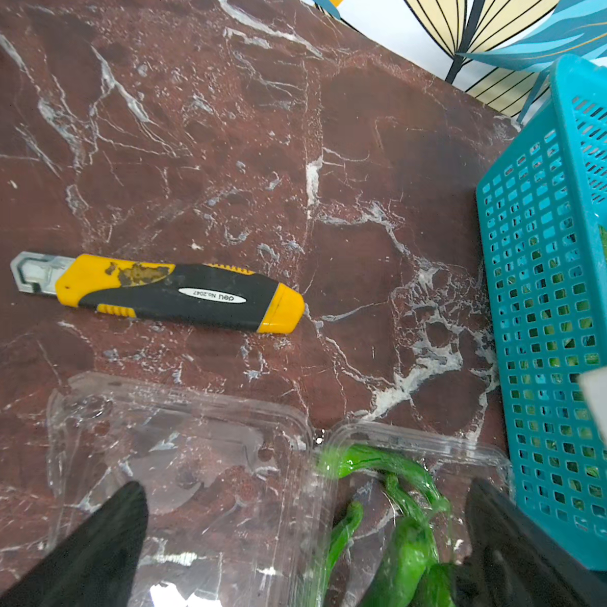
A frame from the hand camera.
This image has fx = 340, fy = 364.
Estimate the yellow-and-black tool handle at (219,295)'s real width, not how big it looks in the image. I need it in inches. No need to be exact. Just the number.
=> 1
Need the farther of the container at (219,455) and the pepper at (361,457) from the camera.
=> pepper
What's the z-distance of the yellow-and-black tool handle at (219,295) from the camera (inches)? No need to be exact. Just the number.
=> 8
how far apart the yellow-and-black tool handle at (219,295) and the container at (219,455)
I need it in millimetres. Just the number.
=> 88
